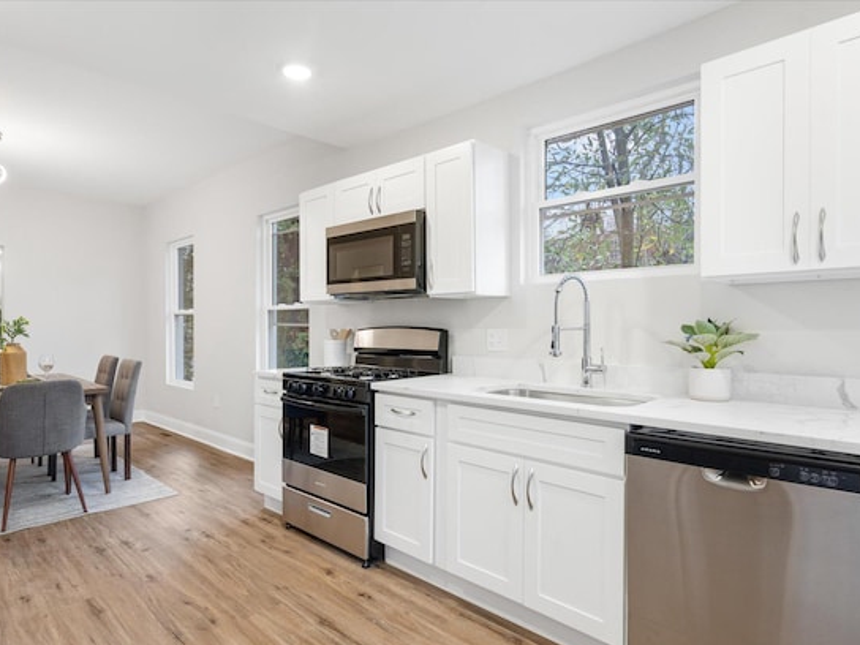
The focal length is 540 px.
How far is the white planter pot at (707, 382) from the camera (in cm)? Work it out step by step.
Edge pixels: (687, 384), (732, 384)
True span ~ 17.2 cm
Apparent span = 732 - 687 = 45 px
Distance from the camera = focal length * true span / apparent span = 540 * 17.2 / 45 = 206.4 cm
